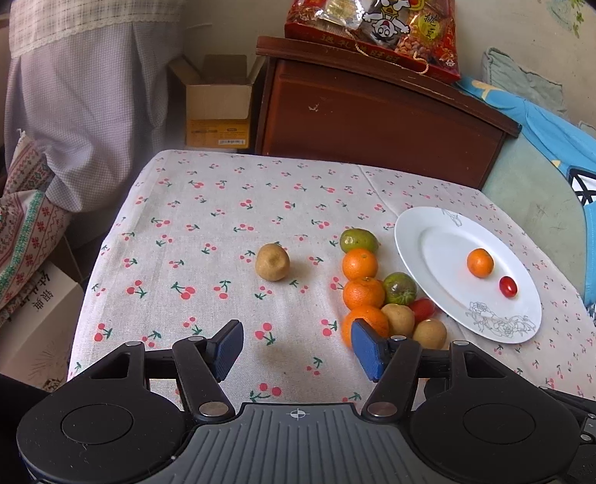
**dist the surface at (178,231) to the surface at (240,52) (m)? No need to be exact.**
The straight-line distance between the surface at (178,231) and the surface at (240,52) is 0.65 m.

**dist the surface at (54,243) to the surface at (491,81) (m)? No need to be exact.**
The straight-line distance between the surface at (54,243) and the surface at (491,81) is 1.00 m.

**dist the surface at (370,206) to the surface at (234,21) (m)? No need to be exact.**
The straight-line distance between the surface at (370,206) and the surface at (234,21) is 0.65 m.

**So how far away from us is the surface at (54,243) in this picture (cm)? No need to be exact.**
The distance from the camera to the surface at (54,243) is 31 cm.

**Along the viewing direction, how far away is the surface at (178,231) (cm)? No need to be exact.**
From where the picture was taken, the surface at (178,231) is about 24 cm away.

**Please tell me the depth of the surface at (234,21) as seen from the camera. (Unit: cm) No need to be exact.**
Relative to the camera, the surface at (234,21) sits at a depth of 59 cm.

